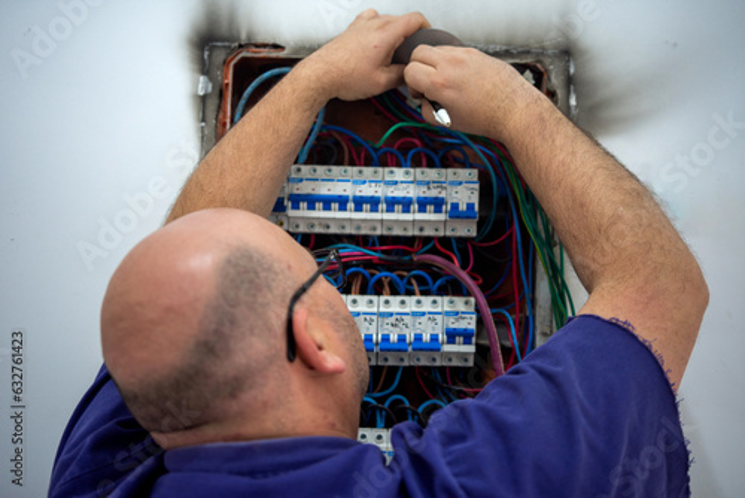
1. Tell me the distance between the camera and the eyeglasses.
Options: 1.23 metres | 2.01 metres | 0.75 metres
0.75 metres
